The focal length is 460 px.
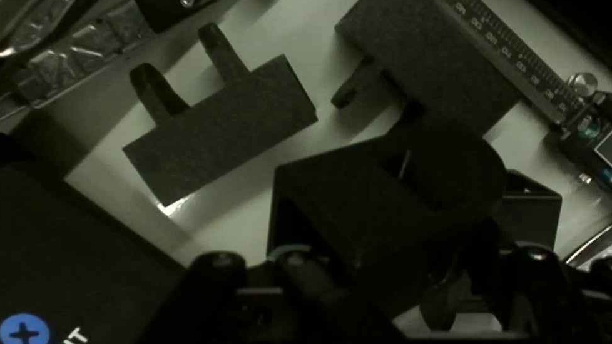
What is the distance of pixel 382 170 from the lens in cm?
14.5

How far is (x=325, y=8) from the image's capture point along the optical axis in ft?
0.69

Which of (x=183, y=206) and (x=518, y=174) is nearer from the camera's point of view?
(x=518, y=174)

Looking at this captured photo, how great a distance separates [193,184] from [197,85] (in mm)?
52

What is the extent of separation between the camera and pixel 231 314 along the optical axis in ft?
0.37

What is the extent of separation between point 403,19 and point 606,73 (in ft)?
0.38

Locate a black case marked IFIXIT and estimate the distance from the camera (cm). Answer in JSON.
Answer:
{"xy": [15, 290], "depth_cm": 21.1}

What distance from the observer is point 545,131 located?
0.745ft

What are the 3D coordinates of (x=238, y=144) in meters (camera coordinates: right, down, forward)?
(-0.028, -0.012, 0.192)

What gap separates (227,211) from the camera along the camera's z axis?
23.8 centimetres

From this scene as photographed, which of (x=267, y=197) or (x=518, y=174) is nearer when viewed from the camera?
(x=518, y=174)

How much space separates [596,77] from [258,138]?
16.7cm

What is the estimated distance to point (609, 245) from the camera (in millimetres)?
232

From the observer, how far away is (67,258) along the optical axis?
21.2 cm

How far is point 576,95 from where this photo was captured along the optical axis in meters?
0.21

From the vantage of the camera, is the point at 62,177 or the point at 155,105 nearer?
the point at 155,105

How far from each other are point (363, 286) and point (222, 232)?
5.10 inches

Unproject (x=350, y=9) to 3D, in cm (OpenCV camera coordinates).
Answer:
(1.9, -7.1, 20.0)
